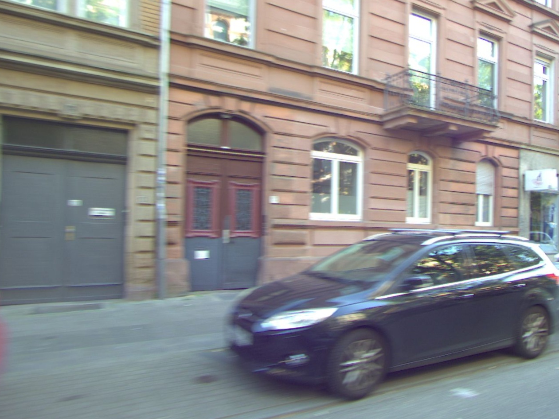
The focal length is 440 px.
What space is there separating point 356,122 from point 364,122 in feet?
0.77

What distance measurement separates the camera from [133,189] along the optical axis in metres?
8.28

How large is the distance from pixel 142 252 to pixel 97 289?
1.00 meters

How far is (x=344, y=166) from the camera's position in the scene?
38.5 ft

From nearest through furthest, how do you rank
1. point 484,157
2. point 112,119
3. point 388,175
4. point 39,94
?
point 39,94
point 112,119
point 388,175
point 484,157

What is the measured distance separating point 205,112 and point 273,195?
7.22ft

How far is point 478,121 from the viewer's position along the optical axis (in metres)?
11.1

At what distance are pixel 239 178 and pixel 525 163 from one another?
9738 mm

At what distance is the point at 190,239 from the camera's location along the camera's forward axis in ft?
30.0

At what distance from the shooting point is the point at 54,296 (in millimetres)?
7975

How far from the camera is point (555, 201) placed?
564 inches

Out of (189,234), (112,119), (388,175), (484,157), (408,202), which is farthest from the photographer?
(484,157)

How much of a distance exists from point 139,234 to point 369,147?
5795 mm

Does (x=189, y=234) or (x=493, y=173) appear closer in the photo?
(x=189, y=234)

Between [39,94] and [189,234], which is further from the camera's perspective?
[189,234]

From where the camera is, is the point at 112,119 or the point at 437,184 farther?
the point at 437,184

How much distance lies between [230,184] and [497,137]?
28.2 feet

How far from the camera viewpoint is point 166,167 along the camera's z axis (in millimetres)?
8663

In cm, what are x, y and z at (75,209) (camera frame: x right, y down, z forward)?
(-361, 1, 814)

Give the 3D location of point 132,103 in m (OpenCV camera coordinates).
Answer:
(-2.66, -1.86, 8.32)

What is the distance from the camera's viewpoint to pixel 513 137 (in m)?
13.4

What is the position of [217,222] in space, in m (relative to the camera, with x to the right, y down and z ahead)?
(-1.28, 0.27, 9.35)

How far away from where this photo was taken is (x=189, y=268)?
9039 millimetres
